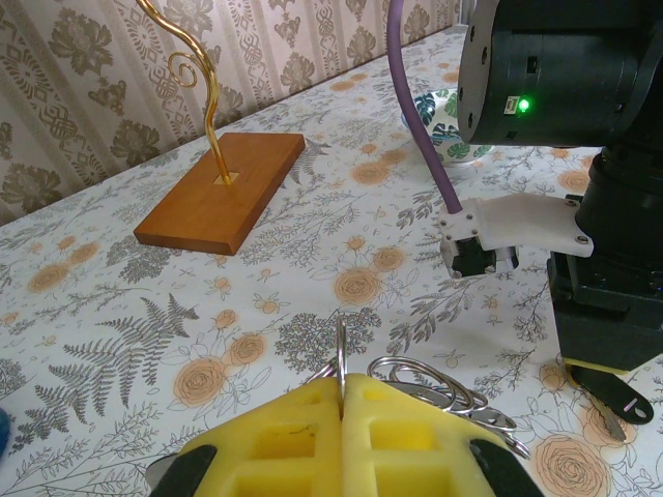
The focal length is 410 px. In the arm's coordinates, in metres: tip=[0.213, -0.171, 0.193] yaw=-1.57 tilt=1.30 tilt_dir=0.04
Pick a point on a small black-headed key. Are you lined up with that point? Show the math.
Small black-headed key: at (611, 399)
Where the gripper would land if it went straight down: below the picture
Offset right in the picture ≈ 0.147 m
Offset up in the picture ≈ 0.076 m
Picture right, in the arm's axes = (cos(yaw), sin(yaw)) = (cos(-1.57), sin(-1.57)) = (0.001, -1.000)
Picture up, in the arm's axes = (-sin(yaw), cos(yaw)) = (1.000, 0.001)
Move = offset right × picture right + offset up × picture up = 0.147 × (0.001, -1.000) + 0.076 × (1.000, 0.001) = (0.076, -0.147) m
Goal = tip + move = (0.213, -0.171) + (0.076, -0.147) = (0.289, -0.318) m
Length of the move = √(0.076² + (-0.147)²) = 0.165 m
Lined up (within 0.02 m)? 0.165 ≥ 0.02, so no
